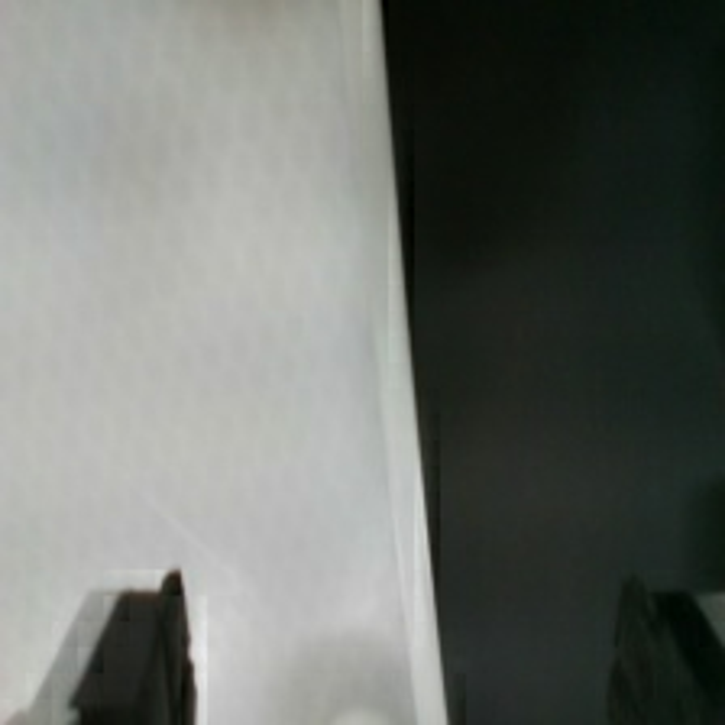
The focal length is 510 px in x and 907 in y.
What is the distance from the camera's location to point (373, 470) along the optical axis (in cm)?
13.1

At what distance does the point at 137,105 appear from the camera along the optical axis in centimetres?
11.3

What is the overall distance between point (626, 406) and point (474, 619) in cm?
5.1

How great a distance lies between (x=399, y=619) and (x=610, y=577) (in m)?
0.058

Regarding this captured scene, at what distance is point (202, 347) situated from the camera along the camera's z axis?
0.124m

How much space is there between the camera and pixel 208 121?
0.372 feet

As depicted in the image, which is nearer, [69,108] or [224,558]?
[69,108]

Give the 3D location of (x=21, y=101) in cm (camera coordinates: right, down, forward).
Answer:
(-7.5, -3.1, 11.1)

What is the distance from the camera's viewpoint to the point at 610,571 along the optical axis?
141mm

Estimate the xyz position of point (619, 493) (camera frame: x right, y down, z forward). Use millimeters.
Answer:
(67, 20, 136)

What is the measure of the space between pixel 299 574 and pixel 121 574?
0.047m

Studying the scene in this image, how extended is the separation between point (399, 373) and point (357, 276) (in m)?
0.018

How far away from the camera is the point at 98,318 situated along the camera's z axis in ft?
0.403

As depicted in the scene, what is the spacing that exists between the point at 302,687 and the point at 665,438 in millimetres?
104

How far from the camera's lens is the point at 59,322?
0.122 meters

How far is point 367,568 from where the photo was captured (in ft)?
0.450

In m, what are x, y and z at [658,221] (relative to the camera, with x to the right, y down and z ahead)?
(0.069, -0.018, 0.122)

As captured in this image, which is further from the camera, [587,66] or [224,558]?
[224,558]

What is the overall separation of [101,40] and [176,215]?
25mm

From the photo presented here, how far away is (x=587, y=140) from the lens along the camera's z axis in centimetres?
11.8
